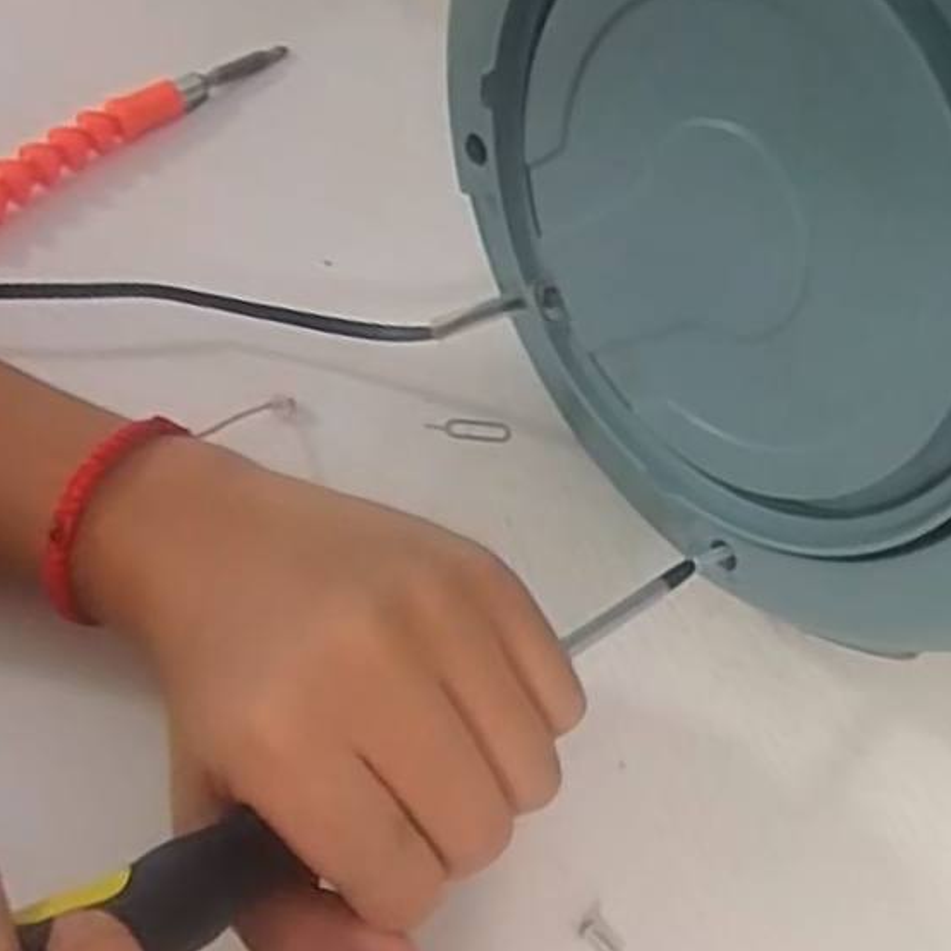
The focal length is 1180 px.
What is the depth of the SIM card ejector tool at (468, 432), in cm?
40.8
